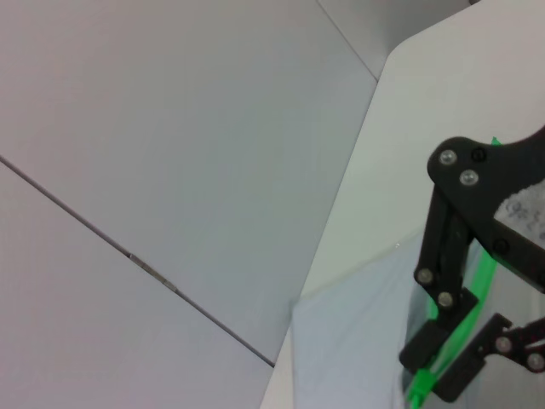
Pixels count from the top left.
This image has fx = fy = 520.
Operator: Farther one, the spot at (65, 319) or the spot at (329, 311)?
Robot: spot at (329, 311)
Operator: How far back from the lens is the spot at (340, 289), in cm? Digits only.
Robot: 46.8
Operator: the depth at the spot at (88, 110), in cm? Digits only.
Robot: 38.0
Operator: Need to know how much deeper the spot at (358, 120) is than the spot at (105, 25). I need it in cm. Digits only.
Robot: 24.1
